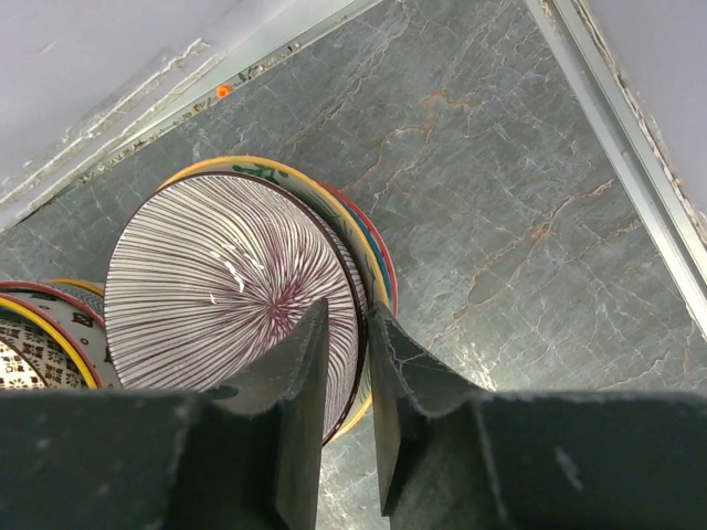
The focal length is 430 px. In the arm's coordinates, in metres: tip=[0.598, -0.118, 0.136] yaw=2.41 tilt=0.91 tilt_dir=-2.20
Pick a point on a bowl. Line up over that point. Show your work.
Bowl: pixel (57, 372)
Going straight down, the gripper lands at: (349, 313)
Gap right in the picture: about -0.124 m
Gap up in the picture: about -0.027 m
Picture right, in the arm's axes = (cos(yaw), sin(yaw)) = (cos(2.41), sin(2.41)) = (-0.744, 0.668)
Picture up, in the arm's axes = (-sin(yaw), cos(yaw)) = (-0.668, -0.744)
Move = gap right * picture right + gap up * picture up = -0.124 * (-0.744, 0.668) + (-0.027) * (-0.668, -0.744) = (0.110, -0.063) m
New position = tip + move = (0.598, -0.118) + (0.110, -0.063) = (0.708, -0.181) m
Length of the move = sqrt(0.110^2 + (-0.063)^2) = 0.127 m
Lined up before moving (within 0.02 m)? 0.127 >= 0.02, so no
